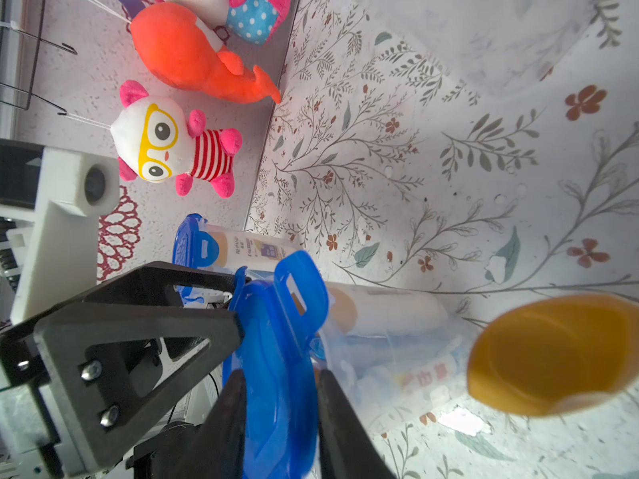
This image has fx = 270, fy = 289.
The gap from the gripper tips to the blue lid near [294, 424] is around 0.011 meters.
